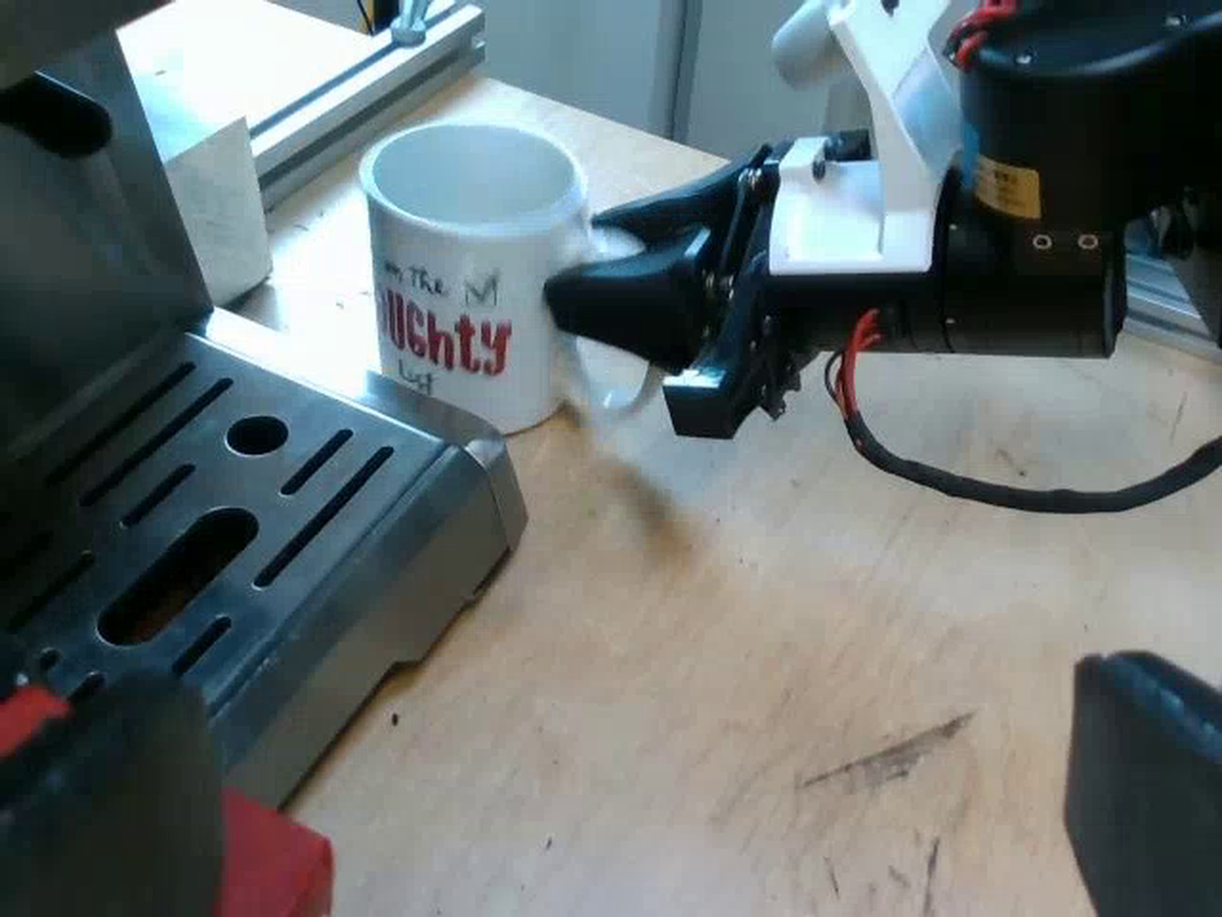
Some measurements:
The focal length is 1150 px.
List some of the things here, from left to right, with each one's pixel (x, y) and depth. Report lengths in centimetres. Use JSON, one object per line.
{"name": "red object", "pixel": [29, 707], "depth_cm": 14.4}
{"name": "metal espresso machine", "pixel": [212, 551], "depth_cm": 35.2}
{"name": "red object", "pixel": [275, 866], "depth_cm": 13.4}

